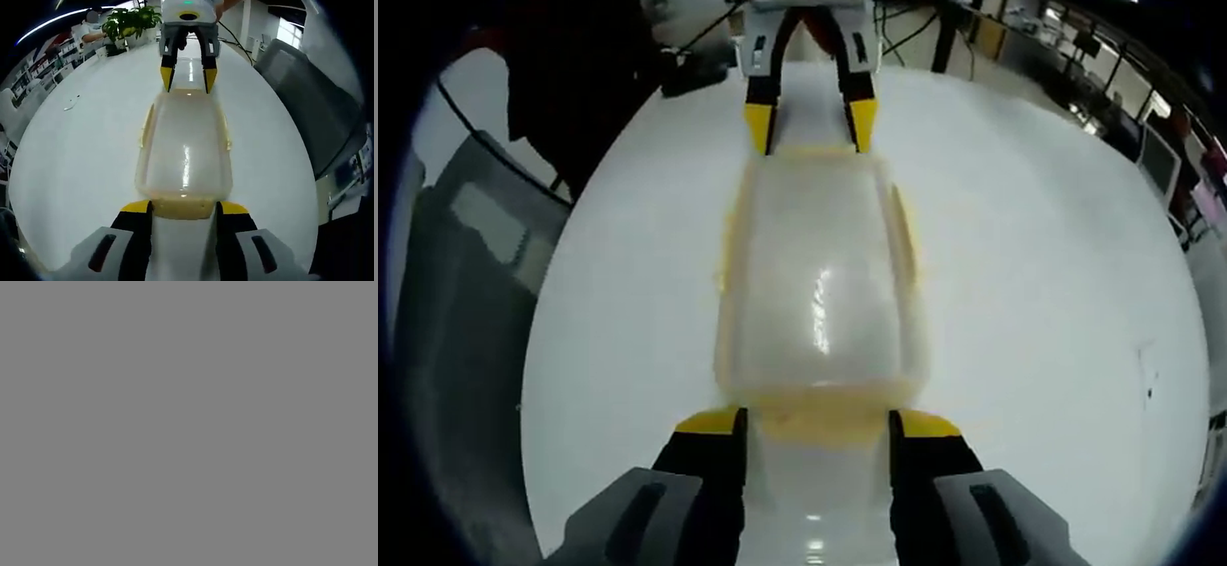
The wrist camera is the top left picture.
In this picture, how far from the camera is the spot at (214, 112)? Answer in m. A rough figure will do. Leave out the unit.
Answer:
0.19
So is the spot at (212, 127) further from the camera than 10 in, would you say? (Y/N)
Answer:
N.
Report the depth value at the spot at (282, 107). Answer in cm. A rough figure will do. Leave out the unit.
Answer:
22
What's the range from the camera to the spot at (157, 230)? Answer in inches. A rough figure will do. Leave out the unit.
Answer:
4
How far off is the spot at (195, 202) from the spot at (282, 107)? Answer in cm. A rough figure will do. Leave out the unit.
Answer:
29
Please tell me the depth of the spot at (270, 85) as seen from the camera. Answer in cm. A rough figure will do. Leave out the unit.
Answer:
32
